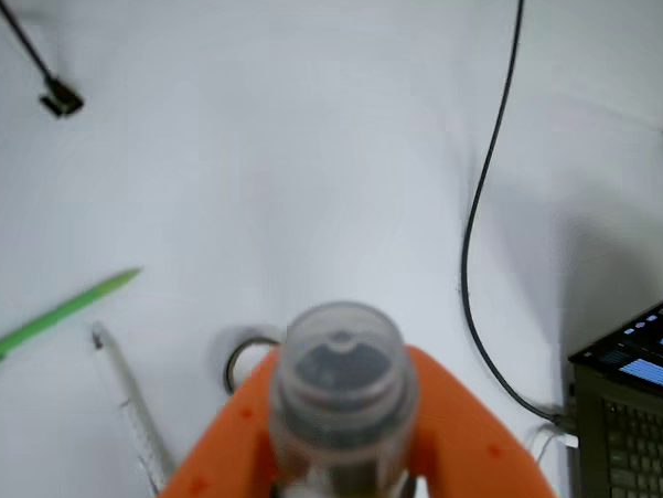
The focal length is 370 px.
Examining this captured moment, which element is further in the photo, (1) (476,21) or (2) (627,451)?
(1) (476,21)

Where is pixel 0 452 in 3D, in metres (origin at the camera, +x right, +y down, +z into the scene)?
(-0.191, 0.117, 0.218)

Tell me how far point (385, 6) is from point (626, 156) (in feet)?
1.660

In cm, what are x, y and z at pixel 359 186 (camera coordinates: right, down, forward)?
(2.9, -6.5, 39.0)

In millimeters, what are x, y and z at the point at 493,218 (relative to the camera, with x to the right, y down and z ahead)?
(199, -38, 452)

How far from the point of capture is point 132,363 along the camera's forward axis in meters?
0.259

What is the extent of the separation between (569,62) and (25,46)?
65.6 centimetres

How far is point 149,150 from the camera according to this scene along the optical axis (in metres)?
0.319

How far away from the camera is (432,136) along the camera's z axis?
0.463 m

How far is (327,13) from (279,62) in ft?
0.359

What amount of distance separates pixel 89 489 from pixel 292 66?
15.72 inches

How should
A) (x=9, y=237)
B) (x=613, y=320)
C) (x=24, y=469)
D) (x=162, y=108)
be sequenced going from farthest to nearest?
(x=613, y=320), (x=162, y=108), (x=9, y=237), (x=24, y=469)

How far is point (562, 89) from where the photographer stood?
611 mm

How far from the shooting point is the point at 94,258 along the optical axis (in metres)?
0.276

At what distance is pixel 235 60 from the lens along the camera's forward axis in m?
0.386

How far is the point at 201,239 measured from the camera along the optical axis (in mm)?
308

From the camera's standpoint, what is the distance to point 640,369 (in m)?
0.398

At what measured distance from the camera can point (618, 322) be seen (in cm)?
46.2

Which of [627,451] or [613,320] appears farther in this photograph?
[613,320]

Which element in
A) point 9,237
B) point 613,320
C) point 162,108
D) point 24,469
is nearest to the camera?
point 24,469

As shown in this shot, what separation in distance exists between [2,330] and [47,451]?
0.260ft

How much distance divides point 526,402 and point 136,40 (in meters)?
0.493

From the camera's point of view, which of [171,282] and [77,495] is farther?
[171,282]
